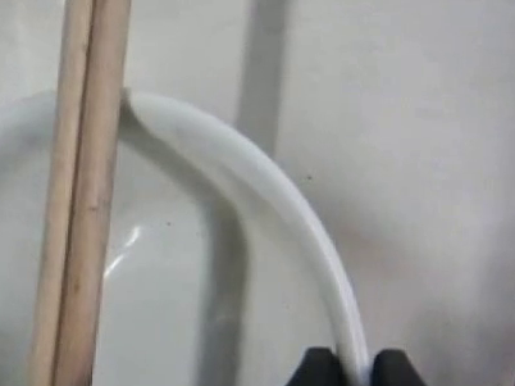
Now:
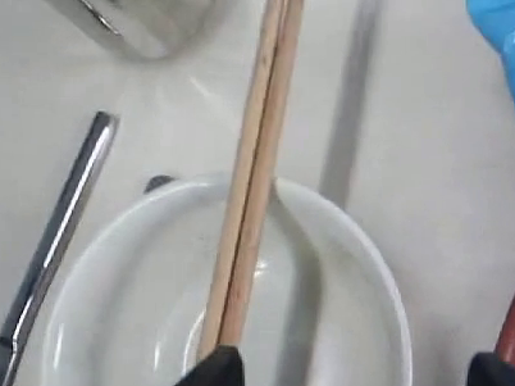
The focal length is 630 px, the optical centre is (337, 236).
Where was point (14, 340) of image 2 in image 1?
out of view
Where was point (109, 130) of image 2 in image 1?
out of view
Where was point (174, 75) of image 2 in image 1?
out of view
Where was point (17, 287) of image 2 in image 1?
out of view
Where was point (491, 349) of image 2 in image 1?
out of view
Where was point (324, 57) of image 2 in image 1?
out of view
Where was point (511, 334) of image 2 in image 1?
out of view
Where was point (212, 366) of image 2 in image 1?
on the gripper
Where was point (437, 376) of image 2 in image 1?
out of view
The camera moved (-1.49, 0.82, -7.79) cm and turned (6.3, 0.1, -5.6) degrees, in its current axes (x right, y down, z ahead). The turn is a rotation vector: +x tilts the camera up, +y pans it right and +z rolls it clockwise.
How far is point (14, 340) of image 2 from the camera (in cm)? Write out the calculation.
Same point in image 1: out of view, so can't triangulate
Depth ≈ 28.6 cm
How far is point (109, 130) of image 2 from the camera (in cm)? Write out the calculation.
Same point in image 1: out of view, so can't triangulate
Depth ≈ 29.3 cm
